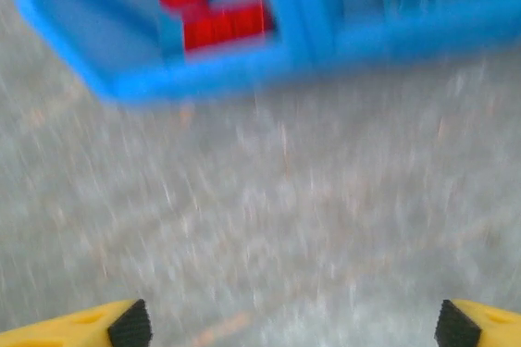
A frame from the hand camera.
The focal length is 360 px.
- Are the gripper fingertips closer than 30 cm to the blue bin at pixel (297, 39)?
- Yes
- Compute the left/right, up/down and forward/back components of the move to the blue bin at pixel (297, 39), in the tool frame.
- Right by 0.3 cm / up by 5.5 cm / forward by 14.2 cm
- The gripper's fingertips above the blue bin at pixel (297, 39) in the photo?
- No
